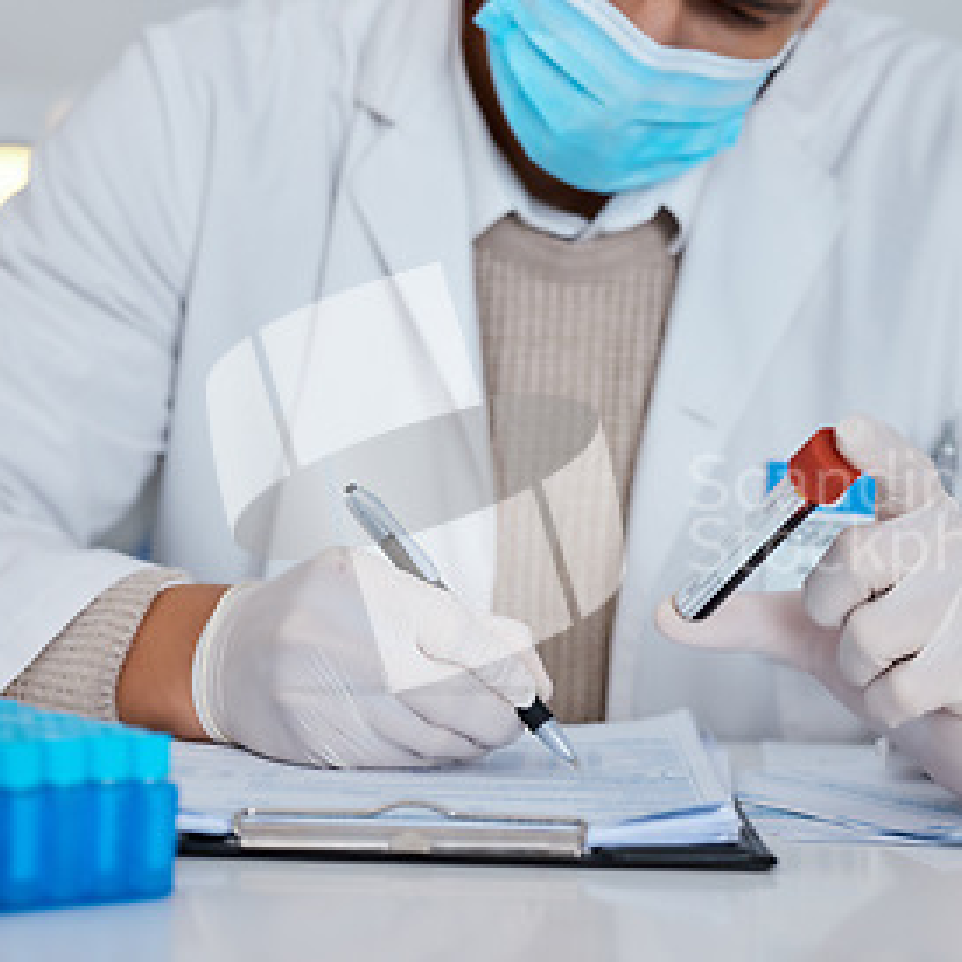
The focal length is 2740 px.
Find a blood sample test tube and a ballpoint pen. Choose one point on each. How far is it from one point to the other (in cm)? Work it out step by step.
Blood sample test tube: at (771, 522), depth ≈ 102.4 cm
Ballpoint pen: at (432, 575), depth ≈ 114.7 cm
Difference across the image ≈ 13.8 cm
Depth difference = 114.7 - 102.4 = 12.3 cm
Distance = √(difference across the image² + depth difference²) = √(13.8² + 12.3²) = 18.5 cm
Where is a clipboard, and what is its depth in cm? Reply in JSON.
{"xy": [460, 837], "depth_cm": 95.4}
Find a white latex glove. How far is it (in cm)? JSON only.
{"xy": [914, 631], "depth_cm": 105.4}
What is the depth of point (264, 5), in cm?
149.5
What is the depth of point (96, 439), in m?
1.397
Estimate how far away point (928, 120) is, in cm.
149.7
